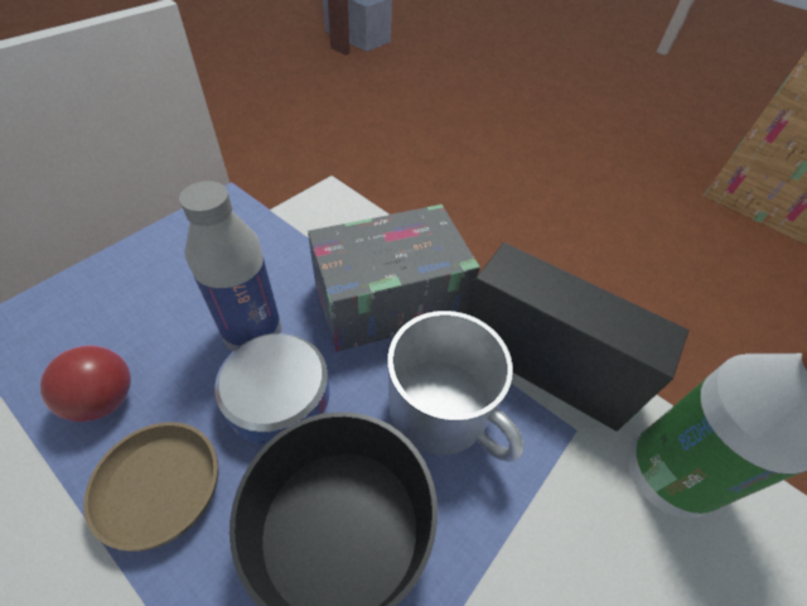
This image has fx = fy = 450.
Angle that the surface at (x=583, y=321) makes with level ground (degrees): 0°
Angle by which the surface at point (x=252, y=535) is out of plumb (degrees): 9°
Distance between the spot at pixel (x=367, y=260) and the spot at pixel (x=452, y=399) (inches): 5 inches
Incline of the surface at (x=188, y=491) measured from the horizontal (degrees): 0°
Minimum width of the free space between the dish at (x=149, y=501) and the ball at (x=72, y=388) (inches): 1 inch
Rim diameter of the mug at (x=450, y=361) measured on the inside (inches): 3 inches
